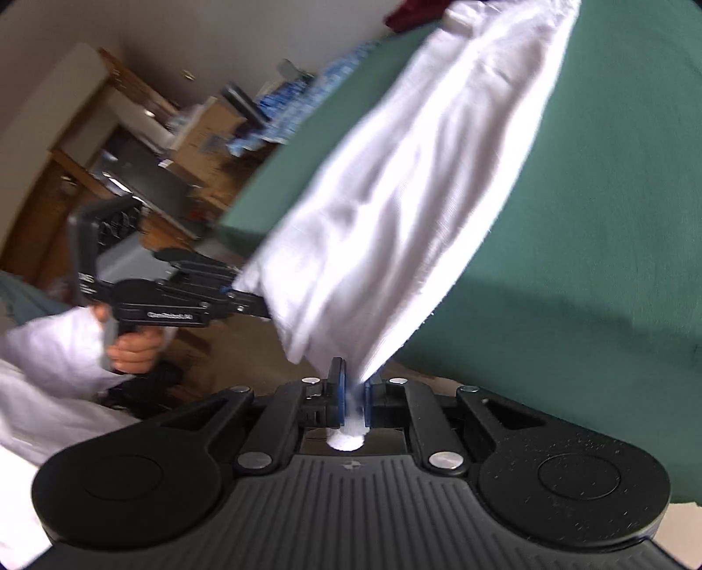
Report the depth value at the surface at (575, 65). Approximately 19.3 centimeters.
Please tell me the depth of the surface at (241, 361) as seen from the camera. Close to 168.3 centimeters.
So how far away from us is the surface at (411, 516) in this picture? 4.3 centimeters or so.
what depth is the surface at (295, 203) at About 39.1 centimeters.
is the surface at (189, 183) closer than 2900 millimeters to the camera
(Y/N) Y
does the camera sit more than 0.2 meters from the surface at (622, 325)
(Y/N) N
